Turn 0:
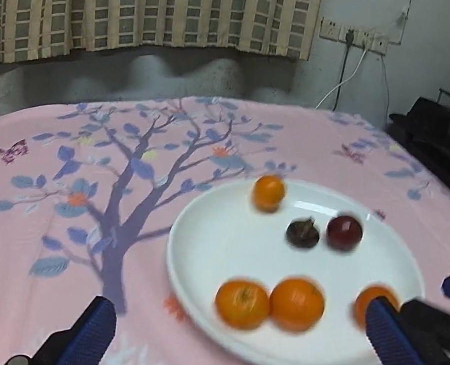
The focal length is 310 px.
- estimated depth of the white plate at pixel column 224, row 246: 0.306 m
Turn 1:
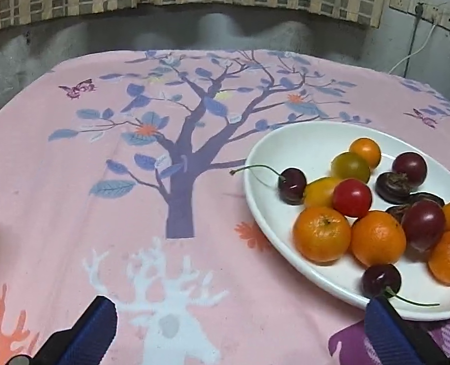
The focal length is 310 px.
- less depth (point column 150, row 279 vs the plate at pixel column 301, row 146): Point column 150, row 279
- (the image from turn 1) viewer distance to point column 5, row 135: 0.341 m
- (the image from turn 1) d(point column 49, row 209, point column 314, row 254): 0.228 m
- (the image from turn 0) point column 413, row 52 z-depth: 1.127 m
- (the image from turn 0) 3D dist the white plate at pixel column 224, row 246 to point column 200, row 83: 0.875 m
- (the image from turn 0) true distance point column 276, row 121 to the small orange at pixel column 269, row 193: 0.327 m
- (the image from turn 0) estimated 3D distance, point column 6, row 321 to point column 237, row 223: 0.257 m
